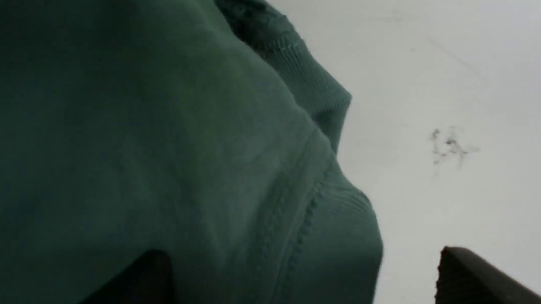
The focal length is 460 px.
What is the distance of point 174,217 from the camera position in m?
0.118

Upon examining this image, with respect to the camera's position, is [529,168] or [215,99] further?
[529,168]

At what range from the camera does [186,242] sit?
0.382 feet

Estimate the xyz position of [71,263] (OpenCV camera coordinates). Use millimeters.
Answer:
(-55, 31, 129)

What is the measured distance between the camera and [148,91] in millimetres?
120

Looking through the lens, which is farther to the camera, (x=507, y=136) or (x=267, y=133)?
(x=507, y=136)

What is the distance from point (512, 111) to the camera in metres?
0.151

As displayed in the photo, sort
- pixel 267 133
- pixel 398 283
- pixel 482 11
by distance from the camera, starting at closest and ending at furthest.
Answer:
pixel 267 133
pixel 482 11
pixel 398 283

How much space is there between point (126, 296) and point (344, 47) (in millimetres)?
96

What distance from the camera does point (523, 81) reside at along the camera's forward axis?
0.147 meters

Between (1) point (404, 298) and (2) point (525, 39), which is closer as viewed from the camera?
(2) point (525, 39)

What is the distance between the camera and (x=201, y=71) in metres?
0.116

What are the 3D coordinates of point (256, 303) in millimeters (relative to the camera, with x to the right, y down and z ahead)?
(-3, 36, 109)

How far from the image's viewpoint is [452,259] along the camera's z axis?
10.6cm

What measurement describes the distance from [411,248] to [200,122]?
98 mm

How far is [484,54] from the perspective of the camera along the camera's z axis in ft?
0.472

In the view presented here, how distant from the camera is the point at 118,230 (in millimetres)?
126

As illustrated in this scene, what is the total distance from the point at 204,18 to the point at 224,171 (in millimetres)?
40

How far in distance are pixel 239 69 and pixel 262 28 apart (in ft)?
0.073

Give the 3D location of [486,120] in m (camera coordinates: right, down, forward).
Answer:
(0.072, -0.011, 0.152)

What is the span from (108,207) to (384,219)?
9.4 cm

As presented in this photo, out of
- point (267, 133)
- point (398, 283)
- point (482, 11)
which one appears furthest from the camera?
point (398, 283)

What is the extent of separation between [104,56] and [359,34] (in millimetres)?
74
